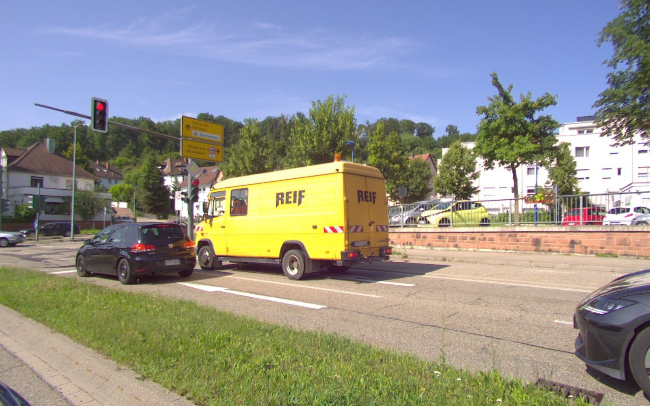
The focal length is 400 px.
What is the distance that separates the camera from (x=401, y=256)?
549 inches

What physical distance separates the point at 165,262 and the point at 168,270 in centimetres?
20

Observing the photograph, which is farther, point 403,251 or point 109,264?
point 403,251

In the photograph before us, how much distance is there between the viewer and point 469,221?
724 inches

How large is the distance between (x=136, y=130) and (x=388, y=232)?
13.2m

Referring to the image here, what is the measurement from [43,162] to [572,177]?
66.8 meters

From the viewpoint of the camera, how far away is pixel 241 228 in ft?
35.9

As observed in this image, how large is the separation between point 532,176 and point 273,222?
5190 centimetres

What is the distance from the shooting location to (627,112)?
2657 centimetres

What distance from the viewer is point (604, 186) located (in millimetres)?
46982

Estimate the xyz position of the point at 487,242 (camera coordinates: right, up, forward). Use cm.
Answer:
(620, -146, 1488)

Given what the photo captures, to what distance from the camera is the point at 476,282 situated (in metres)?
8.89

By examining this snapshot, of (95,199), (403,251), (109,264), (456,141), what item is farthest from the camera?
(95,199)

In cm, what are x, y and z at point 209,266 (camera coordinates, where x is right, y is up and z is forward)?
(-343, -184, 1183)

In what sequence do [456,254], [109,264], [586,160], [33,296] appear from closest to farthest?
[33,296] < [109,264] < [456,254] < [586,160]

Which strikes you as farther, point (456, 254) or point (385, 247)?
point (456, 254)

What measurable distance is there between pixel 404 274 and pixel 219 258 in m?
5.39

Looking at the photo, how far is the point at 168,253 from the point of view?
9.66 meters

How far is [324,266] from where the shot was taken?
10379 millimetres

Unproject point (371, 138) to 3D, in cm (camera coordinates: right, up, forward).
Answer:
(322, 426, 2709)

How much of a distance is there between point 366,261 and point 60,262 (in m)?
13.5

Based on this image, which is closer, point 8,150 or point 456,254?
point 456,254

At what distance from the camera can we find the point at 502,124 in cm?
1600
